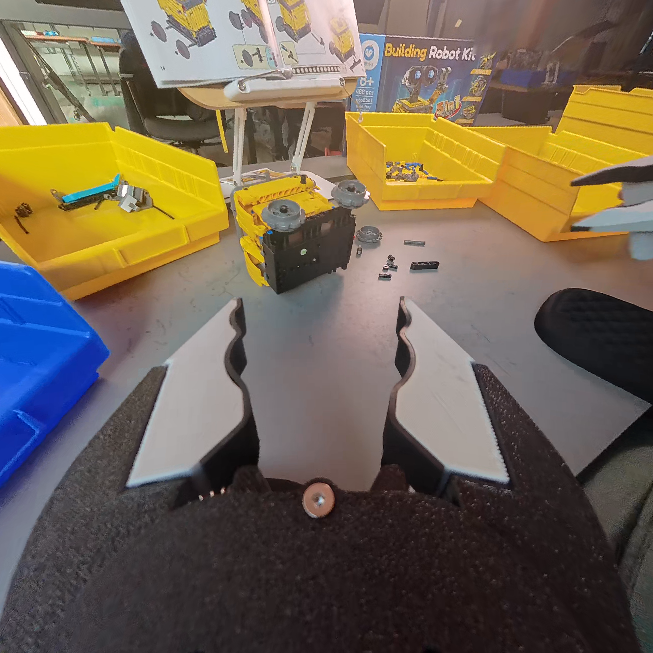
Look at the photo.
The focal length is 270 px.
Q1. Which is farther away in this picture, point (x=187, y=200) or the grey tabletop located at (x=318, y=371)?
A1. point (x=187, y=200)

Q2. How far off is the grey tabletop located at (x=318, y=371) from point (x=187, y=200) (centimetres)?
A2. 33.1

Q3. Checking: how far is point (x=542, y=296) from my camera right now (centimetres)?
A3. 34.2

Q4. What distance is point (x=46, y=116) from the camera at (centimetres)?
A4. 138.1

Q5. How far apart are point (x=396, y=305) and point (x=210, y=254) in real space, point to point (centimetres)?
A5. 25.7

Q6. Is the camera closer to point (x=396, y=305) than to point (x=181, y=361)? Reply YES or NO.
A6. NO

Q7. How far does the camera sit from point (x=87, y=135) (centimetres)?
A7. 42.8

